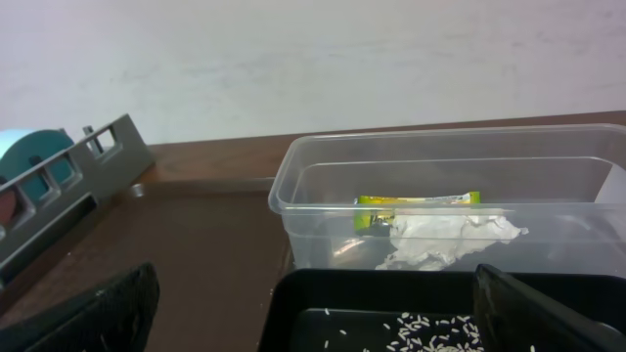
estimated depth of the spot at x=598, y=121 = 0.517 m
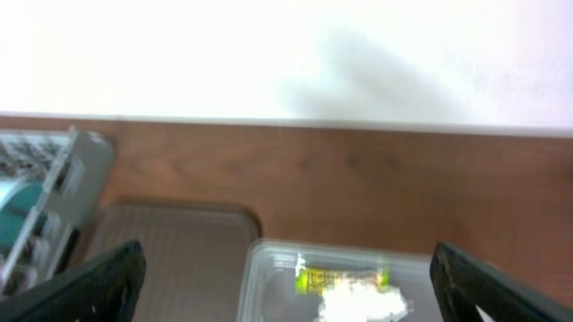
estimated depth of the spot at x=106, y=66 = 0.503 m
